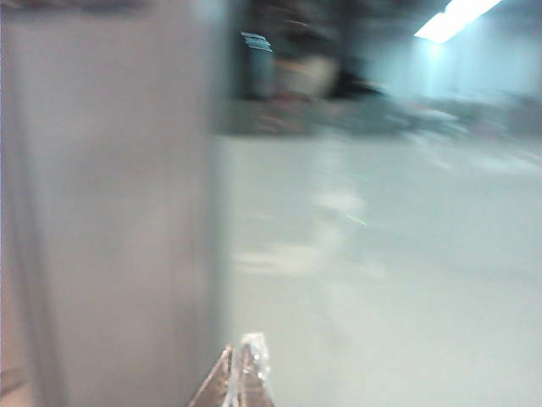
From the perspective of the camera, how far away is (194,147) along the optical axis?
1.476 feet

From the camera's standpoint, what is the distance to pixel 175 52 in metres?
0.415

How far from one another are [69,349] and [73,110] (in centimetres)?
33.9

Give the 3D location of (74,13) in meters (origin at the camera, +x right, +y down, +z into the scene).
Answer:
(-0.220, -0.205, 0.421)

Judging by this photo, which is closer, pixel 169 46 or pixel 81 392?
pixel 169 46

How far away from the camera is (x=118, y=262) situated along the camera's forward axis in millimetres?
510

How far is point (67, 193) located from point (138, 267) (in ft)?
0.421

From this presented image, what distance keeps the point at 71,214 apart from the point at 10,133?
4.73 inches

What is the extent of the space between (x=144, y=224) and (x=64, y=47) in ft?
0.721

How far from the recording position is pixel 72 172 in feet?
1.568

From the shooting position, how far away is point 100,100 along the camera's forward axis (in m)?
0.442

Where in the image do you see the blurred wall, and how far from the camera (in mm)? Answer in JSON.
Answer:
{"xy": [111, 213], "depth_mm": 491}

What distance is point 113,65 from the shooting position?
42.8cm

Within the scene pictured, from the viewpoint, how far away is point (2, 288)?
0.530 metres

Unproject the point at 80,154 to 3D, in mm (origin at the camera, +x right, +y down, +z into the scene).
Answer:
(-236, -57, 468)

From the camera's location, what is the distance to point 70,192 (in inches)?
19.20
